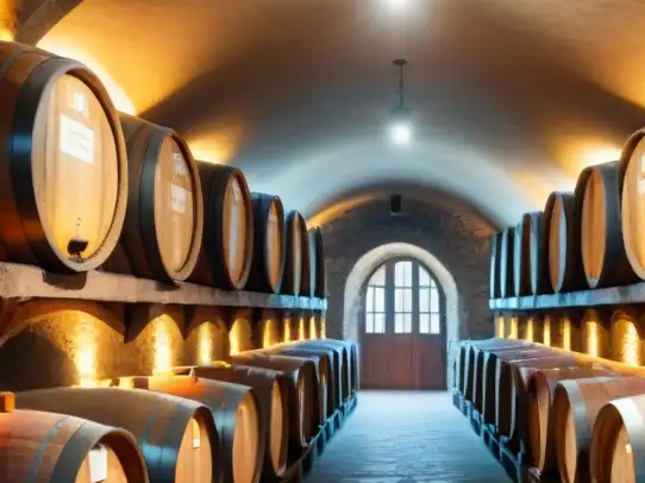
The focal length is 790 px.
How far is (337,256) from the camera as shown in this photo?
571 inches

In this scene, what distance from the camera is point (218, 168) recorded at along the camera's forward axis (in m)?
5.73

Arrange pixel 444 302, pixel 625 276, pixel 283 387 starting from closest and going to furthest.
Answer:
1. pixel 625 276
2. pixel 283 387
3. pixel 444 302

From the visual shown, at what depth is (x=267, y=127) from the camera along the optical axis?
25.4 ft

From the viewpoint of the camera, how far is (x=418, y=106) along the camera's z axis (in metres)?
8.13

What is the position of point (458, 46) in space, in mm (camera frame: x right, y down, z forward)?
(1085, -1546, 6191)

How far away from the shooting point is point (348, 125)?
345 inches

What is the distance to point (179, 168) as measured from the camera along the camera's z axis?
464cm

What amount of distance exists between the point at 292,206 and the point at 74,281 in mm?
8215

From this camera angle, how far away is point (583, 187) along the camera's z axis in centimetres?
539

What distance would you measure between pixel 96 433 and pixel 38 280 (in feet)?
2.60

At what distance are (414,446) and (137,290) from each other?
5347 mm

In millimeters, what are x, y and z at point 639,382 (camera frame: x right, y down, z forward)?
(1706, 760, 4100)

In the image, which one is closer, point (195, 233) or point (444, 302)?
point (195, 233)

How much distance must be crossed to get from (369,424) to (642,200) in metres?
7.05

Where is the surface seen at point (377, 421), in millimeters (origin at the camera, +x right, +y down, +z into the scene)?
(775, 2495, 10887)

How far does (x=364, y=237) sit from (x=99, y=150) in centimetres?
1126

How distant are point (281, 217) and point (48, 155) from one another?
461cm

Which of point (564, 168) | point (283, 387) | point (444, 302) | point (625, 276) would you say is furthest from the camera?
point (444, 302)

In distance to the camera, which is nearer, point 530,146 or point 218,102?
point 218,102

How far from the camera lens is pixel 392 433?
32.0ft

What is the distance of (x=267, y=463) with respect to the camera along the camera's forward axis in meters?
5.25

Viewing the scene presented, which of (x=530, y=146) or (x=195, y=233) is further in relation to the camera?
(x=530, y=146)
